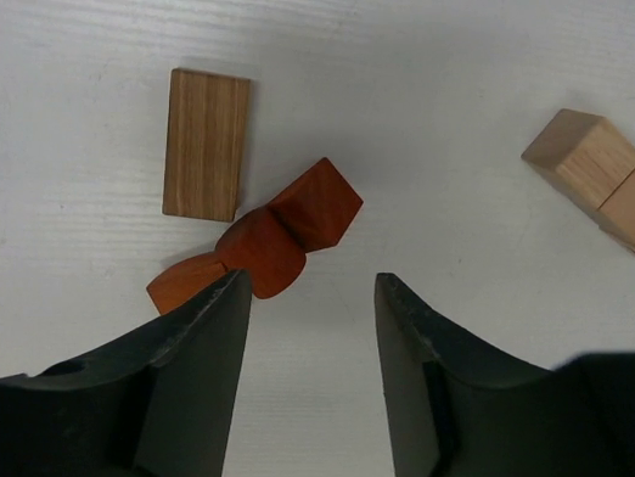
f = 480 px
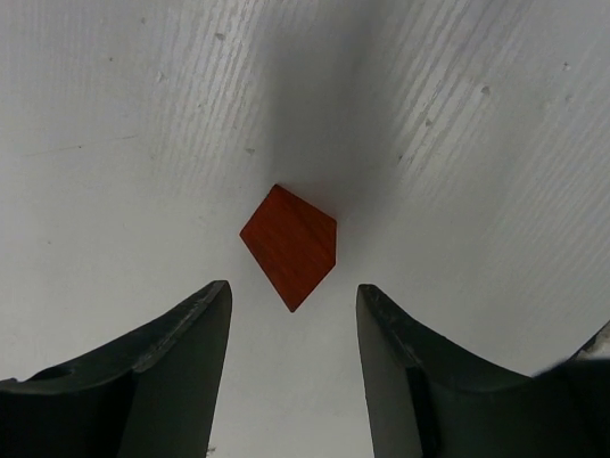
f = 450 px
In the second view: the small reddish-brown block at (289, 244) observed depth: 0.159 m.
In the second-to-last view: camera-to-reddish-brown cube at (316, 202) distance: 0.201 m.
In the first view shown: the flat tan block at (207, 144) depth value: 0.191 m.
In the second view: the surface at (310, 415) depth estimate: 0.242 m.
